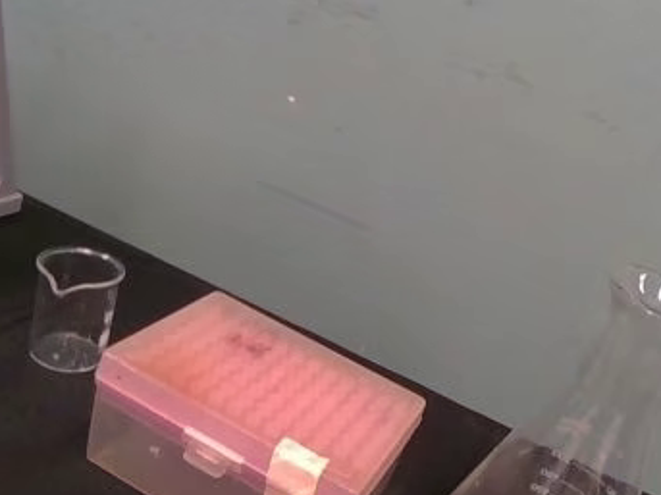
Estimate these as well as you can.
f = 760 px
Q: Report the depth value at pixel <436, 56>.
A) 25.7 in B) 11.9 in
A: A) 25.7 in
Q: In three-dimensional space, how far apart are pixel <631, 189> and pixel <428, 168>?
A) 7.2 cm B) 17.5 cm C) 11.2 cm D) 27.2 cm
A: B) 17.5 cm
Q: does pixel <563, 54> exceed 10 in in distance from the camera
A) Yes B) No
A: A) Yes
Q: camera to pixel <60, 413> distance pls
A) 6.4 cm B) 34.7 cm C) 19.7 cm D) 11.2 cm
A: B) 34.7 cm
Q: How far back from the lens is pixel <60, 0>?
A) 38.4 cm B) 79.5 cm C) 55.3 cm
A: B) 79.5 cm
